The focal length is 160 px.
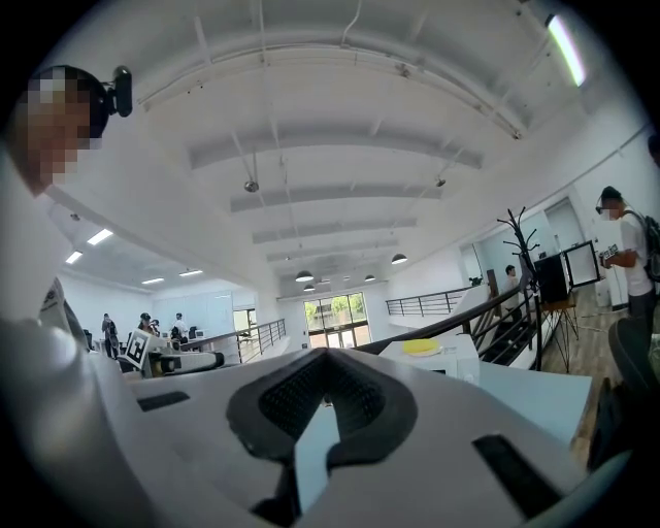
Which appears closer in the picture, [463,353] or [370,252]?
[463,353]

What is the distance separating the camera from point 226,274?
9.679 feet

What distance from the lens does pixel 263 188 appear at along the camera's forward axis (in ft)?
9.178

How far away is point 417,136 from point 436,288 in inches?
181.30

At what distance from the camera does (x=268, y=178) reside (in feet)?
8.516

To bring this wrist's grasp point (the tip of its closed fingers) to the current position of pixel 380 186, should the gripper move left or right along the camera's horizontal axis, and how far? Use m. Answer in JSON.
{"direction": "right", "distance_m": 1.202}

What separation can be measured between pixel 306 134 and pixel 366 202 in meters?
2.407

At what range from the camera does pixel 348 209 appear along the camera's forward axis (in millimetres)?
4076

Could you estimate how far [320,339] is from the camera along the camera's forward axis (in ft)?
21.683

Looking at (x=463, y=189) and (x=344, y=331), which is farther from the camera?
(x=344, y=331)

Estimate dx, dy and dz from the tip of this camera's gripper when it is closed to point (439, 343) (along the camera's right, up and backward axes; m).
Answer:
(0.514, -0.297, -0.483)

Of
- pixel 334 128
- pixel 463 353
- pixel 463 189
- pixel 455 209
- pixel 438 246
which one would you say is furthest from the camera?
pixel 438 246

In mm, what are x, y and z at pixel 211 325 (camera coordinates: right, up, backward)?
(-4077, -1982, -4468)

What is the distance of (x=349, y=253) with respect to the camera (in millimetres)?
6290

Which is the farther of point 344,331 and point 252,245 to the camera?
point 344,331

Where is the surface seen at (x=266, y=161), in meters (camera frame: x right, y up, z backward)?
(-1.043, 1.765, -2.178)

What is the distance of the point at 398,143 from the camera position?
2068 mm

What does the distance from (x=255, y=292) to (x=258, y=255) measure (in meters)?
1.249

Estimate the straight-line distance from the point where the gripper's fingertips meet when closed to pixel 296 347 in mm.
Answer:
7383

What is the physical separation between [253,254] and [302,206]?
225.3cm

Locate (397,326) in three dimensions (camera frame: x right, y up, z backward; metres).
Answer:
(3.263, -2.811, -6.918)

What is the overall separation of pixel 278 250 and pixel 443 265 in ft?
18.334

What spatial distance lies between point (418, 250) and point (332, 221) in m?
3.461

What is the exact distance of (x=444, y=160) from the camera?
7.534 ft

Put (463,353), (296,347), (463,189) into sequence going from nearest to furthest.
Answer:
(463,353)
(463,189)
(296,347)

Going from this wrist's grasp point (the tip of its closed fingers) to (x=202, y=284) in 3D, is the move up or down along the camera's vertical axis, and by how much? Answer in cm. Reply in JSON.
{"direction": "down", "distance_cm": 51.8}

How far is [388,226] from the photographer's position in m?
4.944
